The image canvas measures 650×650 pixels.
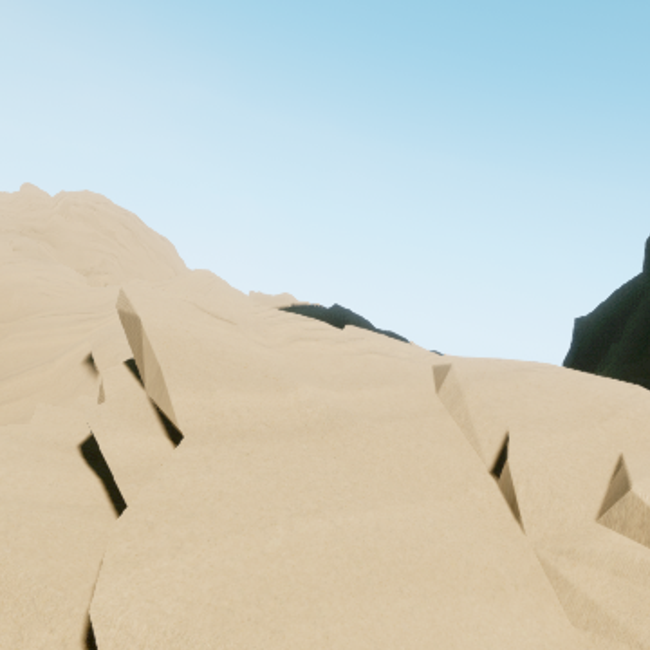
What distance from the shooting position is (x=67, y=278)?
14266 millimetres

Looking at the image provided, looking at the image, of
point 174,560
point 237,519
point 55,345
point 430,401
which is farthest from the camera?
point 55,345

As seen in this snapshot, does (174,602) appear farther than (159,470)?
No

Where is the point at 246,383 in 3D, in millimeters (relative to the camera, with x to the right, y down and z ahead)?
(-451, 362, 3696)

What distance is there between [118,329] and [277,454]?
210 inches

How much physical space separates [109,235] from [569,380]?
212ft

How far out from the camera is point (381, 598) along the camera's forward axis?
234 cm

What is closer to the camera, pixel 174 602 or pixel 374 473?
pixel 174 602

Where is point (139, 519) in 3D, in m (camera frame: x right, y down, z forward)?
(-0.75, 0.81, 2.59)

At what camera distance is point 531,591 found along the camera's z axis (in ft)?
8.37

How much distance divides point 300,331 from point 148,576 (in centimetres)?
259

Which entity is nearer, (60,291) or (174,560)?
(174,560)

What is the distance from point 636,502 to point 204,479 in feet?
6.82

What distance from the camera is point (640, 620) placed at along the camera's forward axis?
88.9 inches

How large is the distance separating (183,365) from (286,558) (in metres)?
1.59

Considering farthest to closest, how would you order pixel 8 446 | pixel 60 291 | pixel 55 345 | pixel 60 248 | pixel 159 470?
pixel 60 248, pixel 60 291, pixel 55 345, pixel 8 446, pixel 159 470

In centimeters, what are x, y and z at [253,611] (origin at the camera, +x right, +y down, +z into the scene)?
(-24, 106, 222)

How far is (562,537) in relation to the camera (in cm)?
274

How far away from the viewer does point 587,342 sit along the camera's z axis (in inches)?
865

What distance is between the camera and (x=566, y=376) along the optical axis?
4.15 m

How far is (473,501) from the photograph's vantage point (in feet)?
9.90

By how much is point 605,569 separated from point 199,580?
5.76 feet

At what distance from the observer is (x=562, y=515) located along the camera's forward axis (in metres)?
2.82
